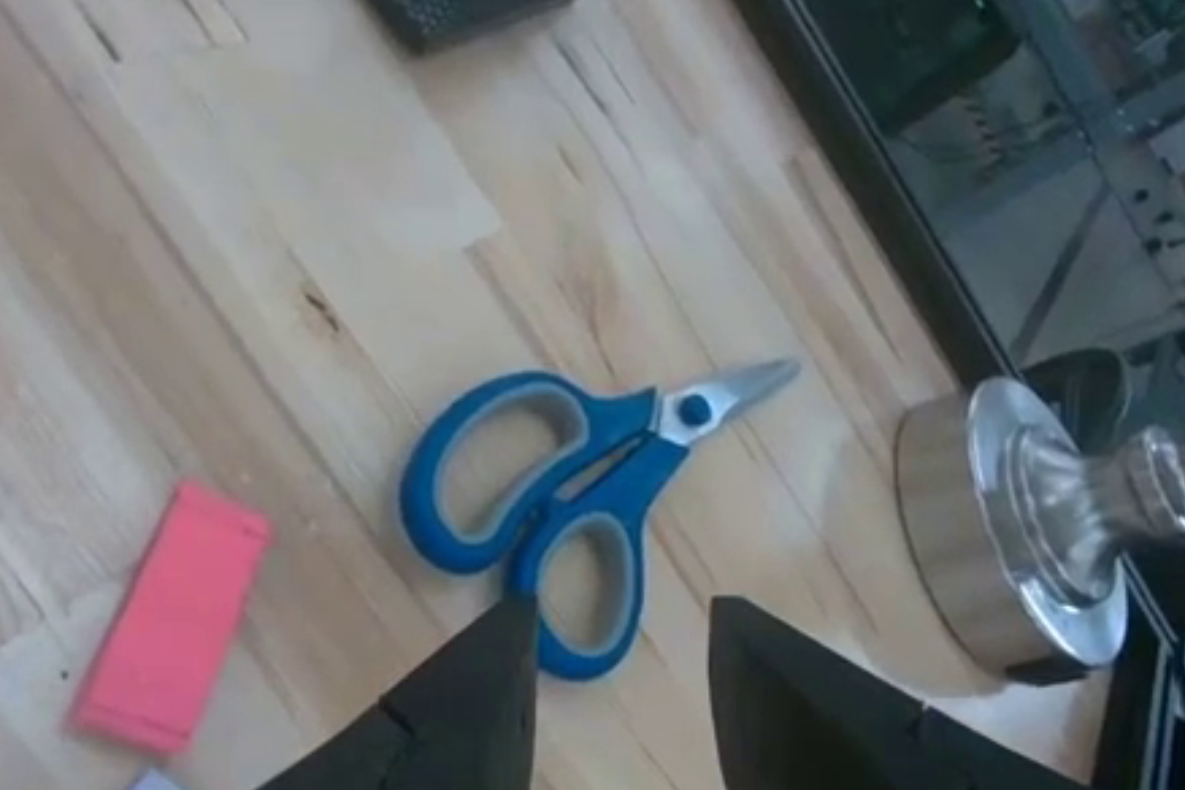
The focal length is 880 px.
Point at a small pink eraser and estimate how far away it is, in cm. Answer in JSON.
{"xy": [163, 656], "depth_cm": 15.6}
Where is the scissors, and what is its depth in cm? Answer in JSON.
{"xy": [642, 426], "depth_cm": 25.3}
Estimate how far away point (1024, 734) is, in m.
0.36
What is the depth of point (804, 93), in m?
0.41
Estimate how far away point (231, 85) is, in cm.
21.4
